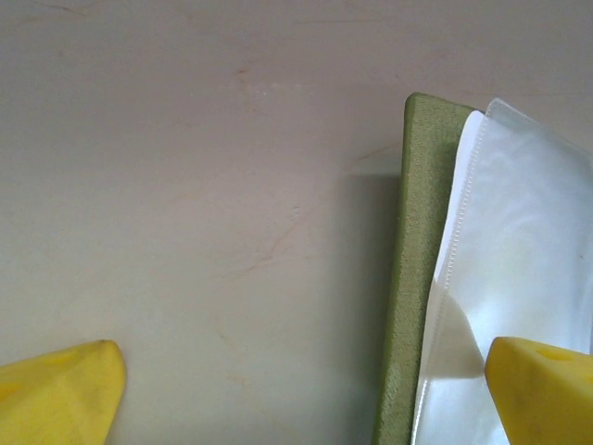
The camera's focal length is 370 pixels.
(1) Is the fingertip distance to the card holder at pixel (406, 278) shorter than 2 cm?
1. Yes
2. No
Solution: 2
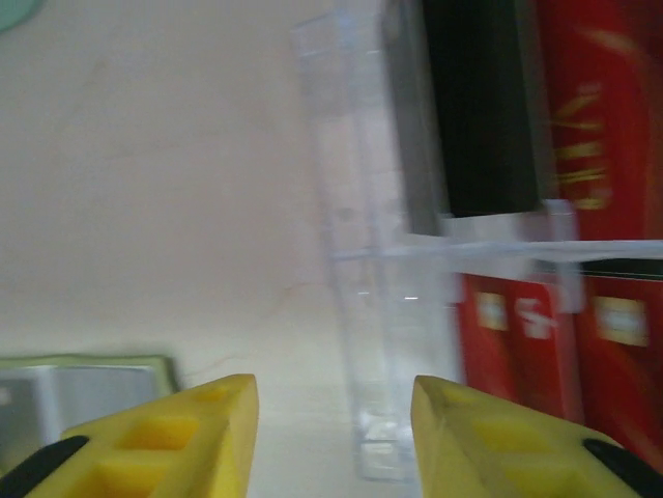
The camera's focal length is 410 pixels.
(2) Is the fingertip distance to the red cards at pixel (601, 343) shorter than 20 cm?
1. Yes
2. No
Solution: 1
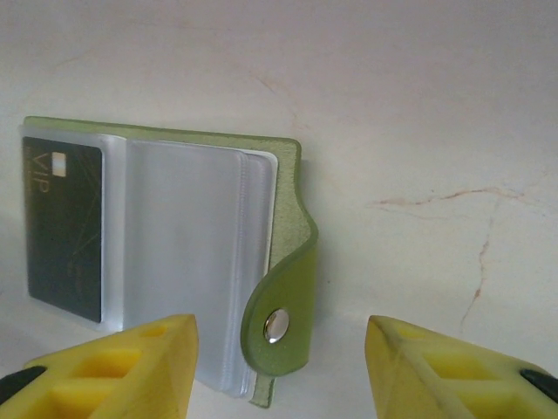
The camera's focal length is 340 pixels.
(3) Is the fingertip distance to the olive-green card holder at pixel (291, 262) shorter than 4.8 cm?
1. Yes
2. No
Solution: 1
